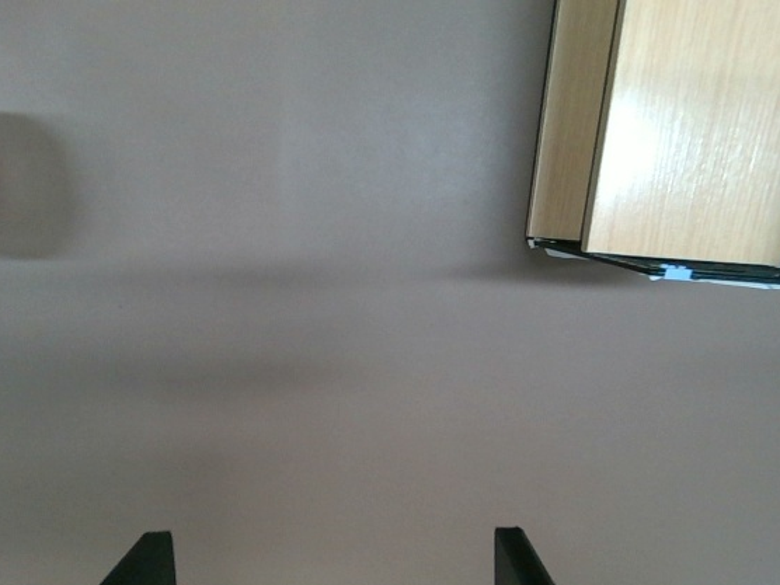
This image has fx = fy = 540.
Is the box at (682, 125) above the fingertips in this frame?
yes
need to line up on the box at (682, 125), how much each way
right: 23.2 cm; up: 17.6 cm
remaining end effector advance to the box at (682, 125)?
~25.9 cm
